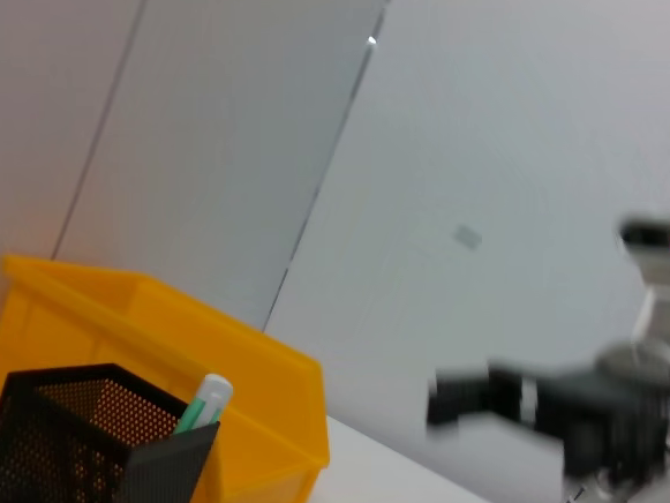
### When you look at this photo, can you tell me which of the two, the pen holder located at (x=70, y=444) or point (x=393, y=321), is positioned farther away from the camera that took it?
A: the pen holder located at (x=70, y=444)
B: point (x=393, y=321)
B

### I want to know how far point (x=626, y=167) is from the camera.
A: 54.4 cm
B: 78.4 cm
B

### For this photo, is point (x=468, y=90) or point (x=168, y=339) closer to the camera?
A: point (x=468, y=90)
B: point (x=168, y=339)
B

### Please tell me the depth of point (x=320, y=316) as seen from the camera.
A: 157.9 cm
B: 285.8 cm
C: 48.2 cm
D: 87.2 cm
D

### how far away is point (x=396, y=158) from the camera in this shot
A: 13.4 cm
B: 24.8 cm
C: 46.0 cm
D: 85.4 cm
D

